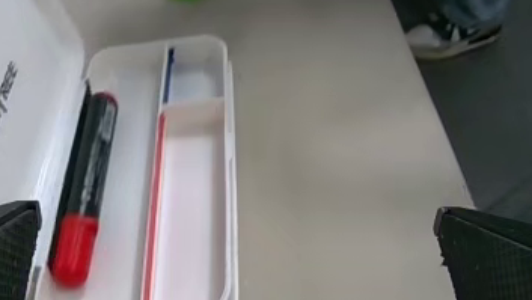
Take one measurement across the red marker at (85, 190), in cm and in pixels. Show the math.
True size ≈ 1.6 cm
Edges: (67, 186), (103, 194)
Apparent size = sqrt((103 - 67)^2 + (194 - 186)^2) = 37 px
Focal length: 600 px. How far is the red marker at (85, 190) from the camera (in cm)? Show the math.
Depth = focal length * true size / apparent size = 600 * 1.6 / 37 = 25.9 cm
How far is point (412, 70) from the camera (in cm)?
32.1
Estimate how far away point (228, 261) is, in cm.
24.4
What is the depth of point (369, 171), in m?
0.276
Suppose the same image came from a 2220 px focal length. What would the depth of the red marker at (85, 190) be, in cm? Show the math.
Depth = focal length * true size / apparent size = 2220 * 1.6 / 37 = 96.0 cm
